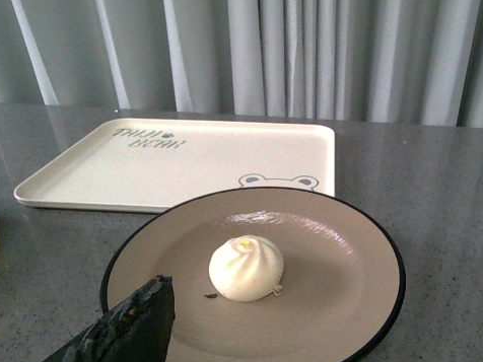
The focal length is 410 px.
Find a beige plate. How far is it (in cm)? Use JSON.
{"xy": [277, 344], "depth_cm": 28.3}
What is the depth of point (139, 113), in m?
0.747
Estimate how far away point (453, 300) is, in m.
0.341
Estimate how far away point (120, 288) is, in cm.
28.9
